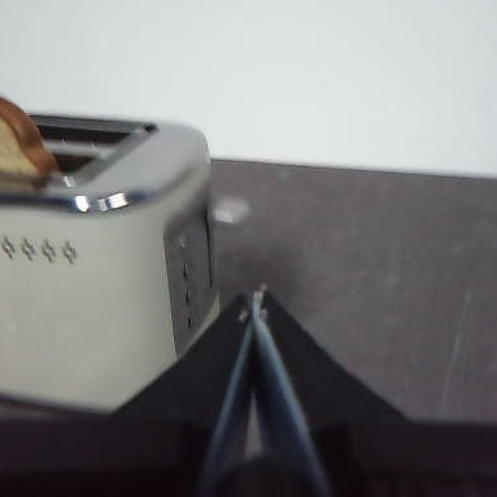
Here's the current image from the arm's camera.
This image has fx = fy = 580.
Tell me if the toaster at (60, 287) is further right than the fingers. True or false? false
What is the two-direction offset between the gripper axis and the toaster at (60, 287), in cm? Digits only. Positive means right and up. [-12.1, -11.4]
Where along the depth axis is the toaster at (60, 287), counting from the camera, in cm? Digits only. 36.3
